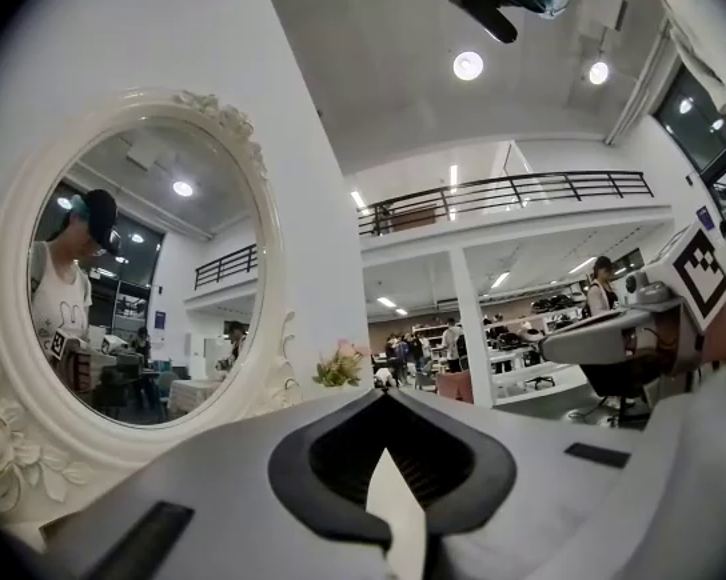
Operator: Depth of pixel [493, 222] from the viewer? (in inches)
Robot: 111.8 in
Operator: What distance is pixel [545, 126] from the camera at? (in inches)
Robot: 108.6 in
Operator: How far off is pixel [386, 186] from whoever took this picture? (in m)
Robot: 4.733 m
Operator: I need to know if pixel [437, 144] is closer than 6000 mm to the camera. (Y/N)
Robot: Y
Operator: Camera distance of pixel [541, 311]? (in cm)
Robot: 256.6 cm
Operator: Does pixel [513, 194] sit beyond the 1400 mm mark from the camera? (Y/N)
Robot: Y
